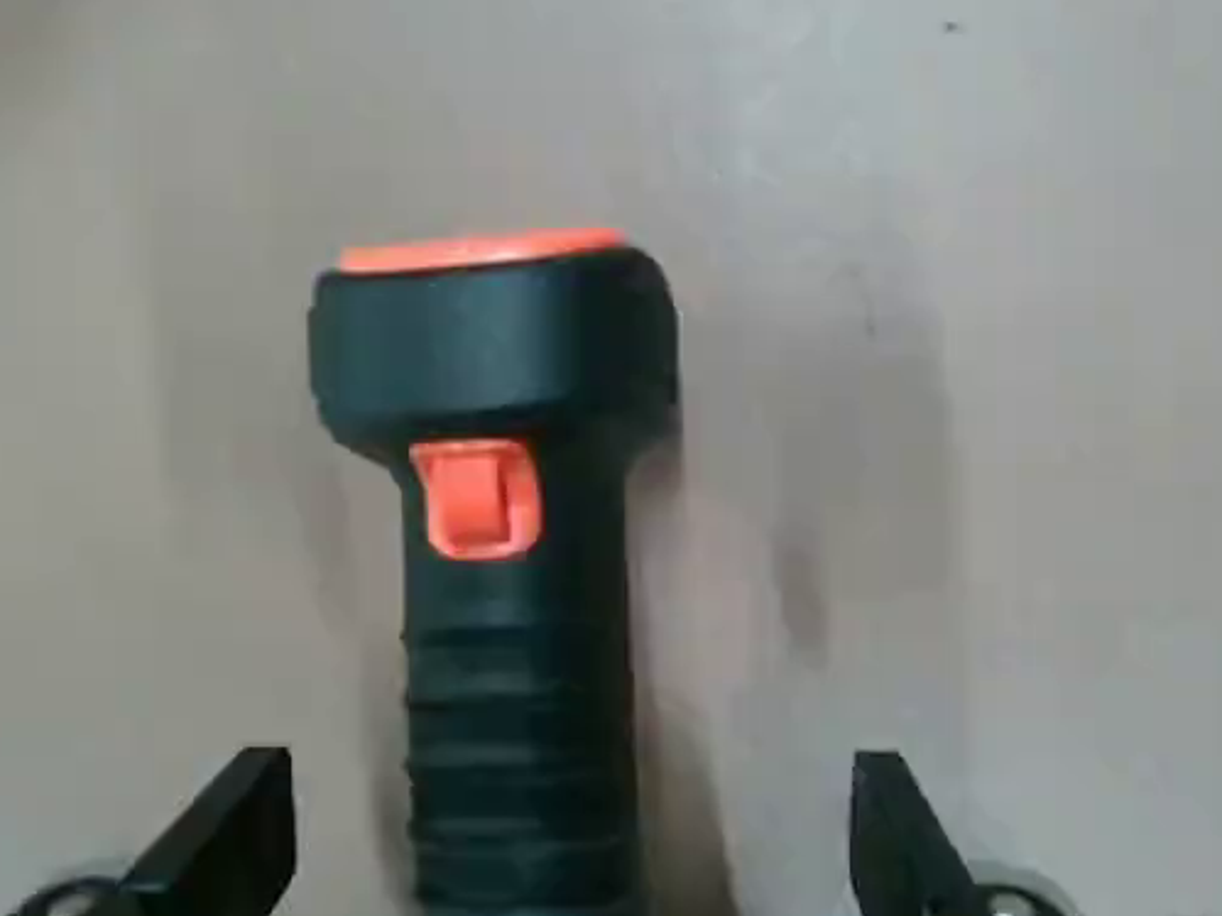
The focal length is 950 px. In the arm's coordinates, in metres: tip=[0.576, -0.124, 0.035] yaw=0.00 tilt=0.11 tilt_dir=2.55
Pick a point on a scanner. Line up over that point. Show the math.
Scanner: at (493, 593)
Where the gripper would land: (578, 764)
Error right in the picture ≈ -0.007 m
Error up in the picture ≈ 0.034 m
Picture right, in the arm's axes = (cos(yaw), sin(yaw)) = (cos(0.00), sin(0.00)) = (1.000, 0.000)
Picture up, in the arm's axes = (-sin(yaw), cos(yaw)) = (0.000, 1.000)
Move = error right * picture right + error up * picture up = -0.007 * (1.000, 0.000) + 0.034 * (0.000, 1.000) = (-0.007, 0.034) m
New position = tip + move = (0.576, -0.124) + (-0.007, 0.034) = (0.569, -0.090) m
Distance to move = sqrt((-0.007)^2 + 0.034^2) = 0.035 m
Lined up before moving (within 0.02 m)? 0.035 >= 0.02, so no
